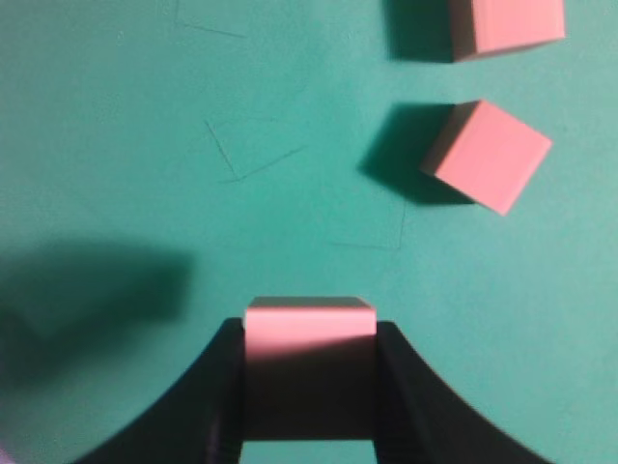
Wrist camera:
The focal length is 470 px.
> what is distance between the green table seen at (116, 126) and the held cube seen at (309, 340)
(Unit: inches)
about 5.4in
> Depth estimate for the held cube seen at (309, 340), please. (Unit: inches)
about 4.3in
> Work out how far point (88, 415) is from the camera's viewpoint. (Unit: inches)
about 8.8in
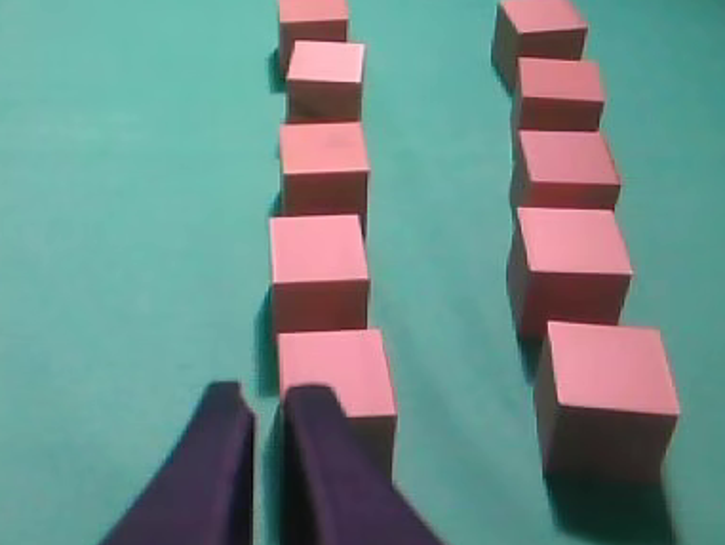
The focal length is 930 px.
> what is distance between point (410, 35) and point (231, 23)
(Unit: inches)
about 3.3in
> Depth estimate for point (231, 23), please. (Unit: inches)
about 16.7in
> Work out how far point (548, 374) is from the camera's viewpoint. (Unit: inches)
about 10.2in
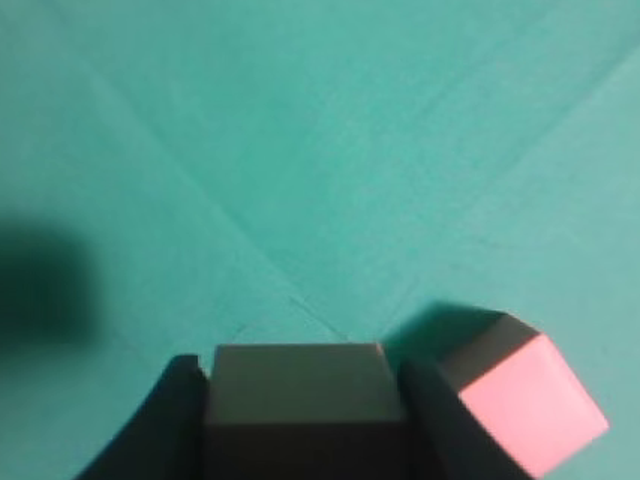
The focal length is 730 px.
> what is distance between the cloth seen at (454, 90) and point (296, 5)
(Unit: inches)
about 2.1in
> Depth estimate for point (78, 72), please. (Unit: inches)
about 8.3in
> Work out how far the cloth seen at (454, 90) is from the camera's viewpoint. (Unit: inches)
about 8.5in
